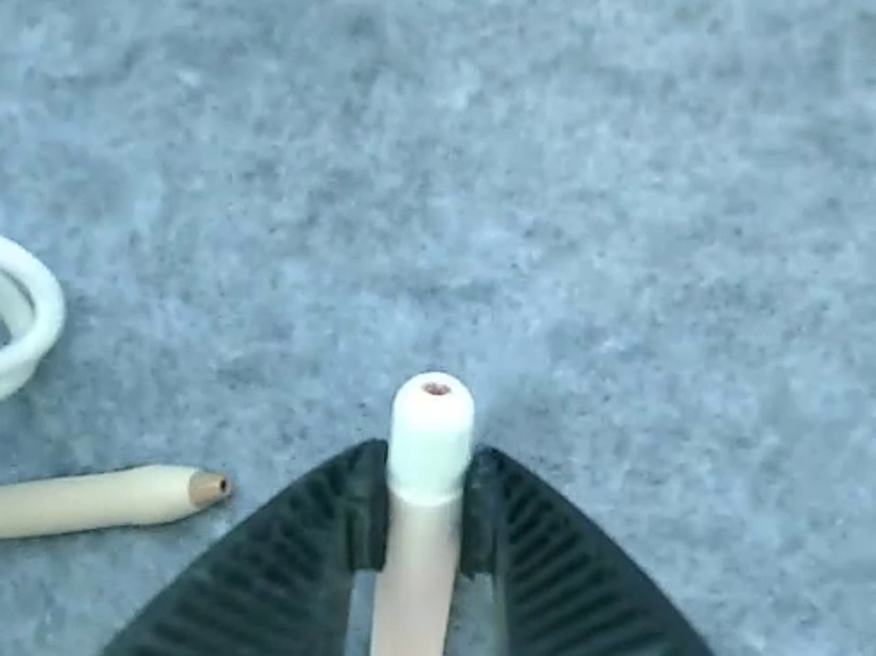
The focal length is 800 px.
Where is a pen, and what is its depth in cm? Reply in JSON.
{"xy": [151, 494], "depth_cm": 19.1}
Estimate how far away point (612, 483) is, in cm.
18.6
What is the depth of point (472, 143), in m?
0.180
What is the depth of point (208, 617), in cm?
8.9
